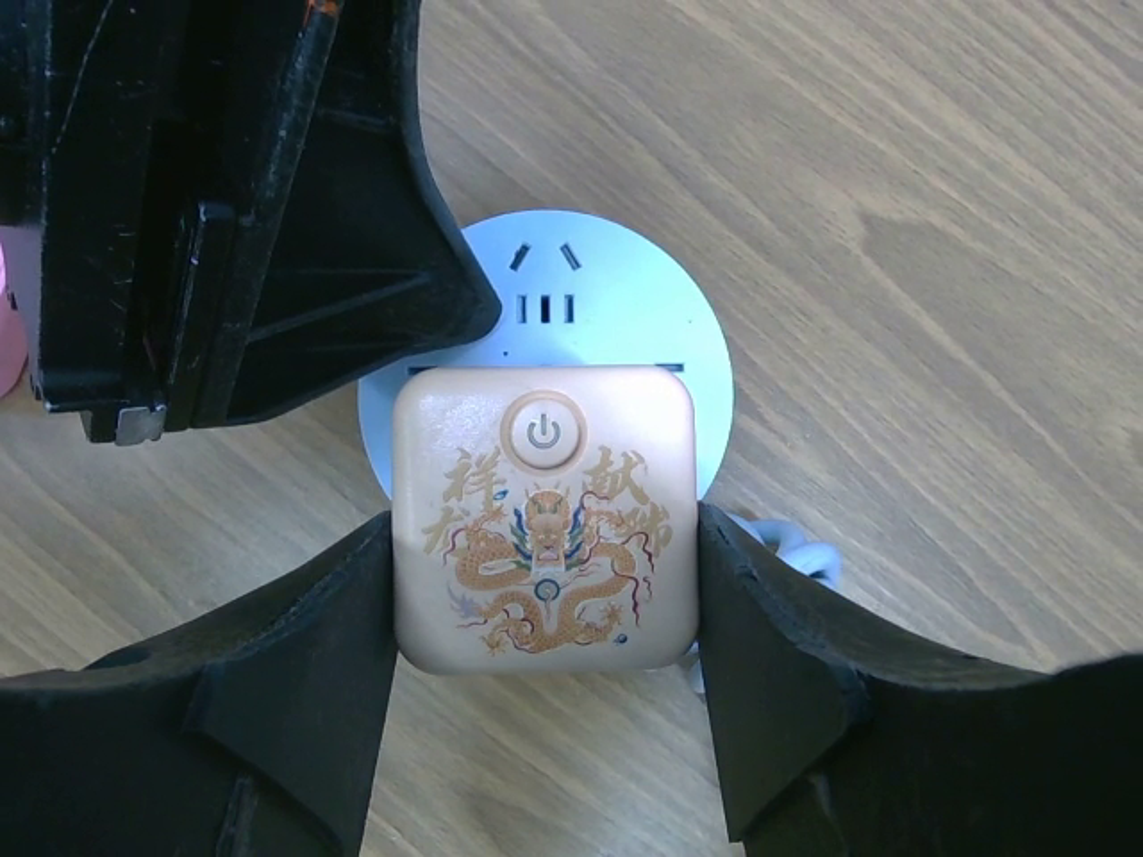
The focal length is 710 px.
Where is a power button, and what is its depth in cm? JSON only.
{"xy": [545, 427], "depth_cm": 12.6}
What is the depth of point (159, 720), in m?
0.060
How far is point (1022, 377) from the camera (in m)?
0.219
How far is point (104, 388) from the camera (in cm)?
10.6
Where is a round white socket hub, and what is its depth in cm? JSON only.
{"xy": [593, 295], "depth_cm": 18.8}
